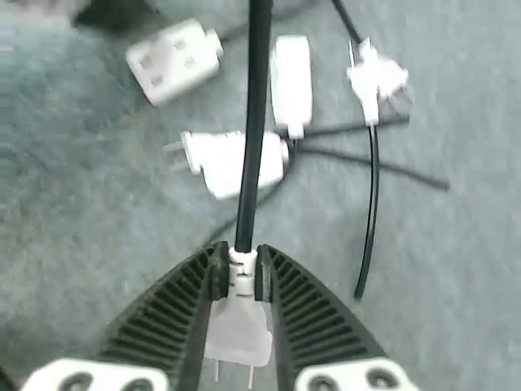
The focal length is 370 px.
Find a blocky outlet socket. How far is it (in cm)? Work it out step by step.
Location: (175, 61)
Edges: (136, 80), (218, 36)
Span in the image = √((218 - 136)² + (80 - 36)²) = 93 px
True span ≈ 6.3 cm
Distance from the camera = focal length × true span / span in the image = 370 × 6.3 / 93 = 25.1 cm
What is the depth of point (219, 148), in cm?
23.7
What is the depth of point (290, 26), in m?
0.269
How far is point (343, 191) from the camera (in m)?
0.276
